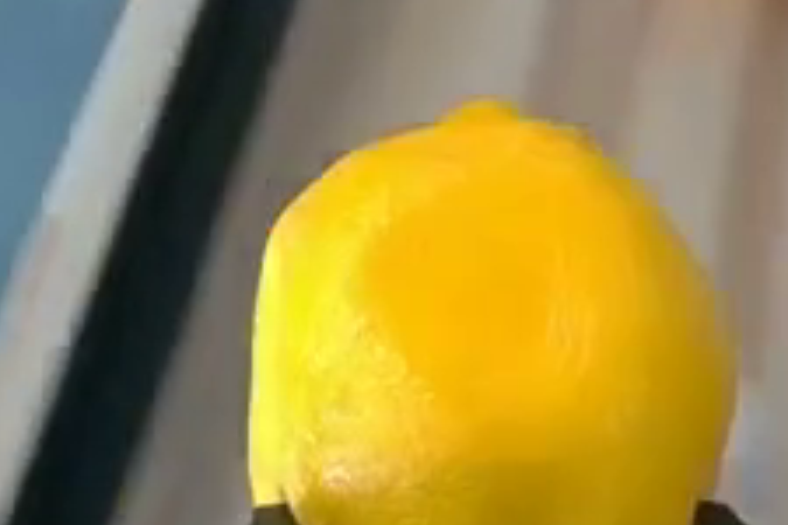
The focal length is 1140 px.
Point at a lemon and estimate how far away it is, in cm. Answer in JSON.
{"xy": [492, 411], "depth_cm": 8.9}
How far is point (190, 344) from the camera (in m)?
0.28
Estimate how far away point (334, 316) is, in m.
0.10
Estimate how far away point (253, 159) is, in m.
0.30
